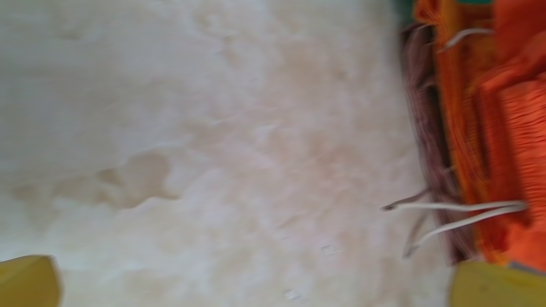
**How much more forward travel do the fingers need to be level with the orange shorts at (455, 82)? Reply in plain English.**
Estimated 31.8 cm.

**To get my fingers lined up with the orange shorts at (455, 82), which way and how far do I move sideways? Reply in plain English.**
20.8 cm to the right, more or less.

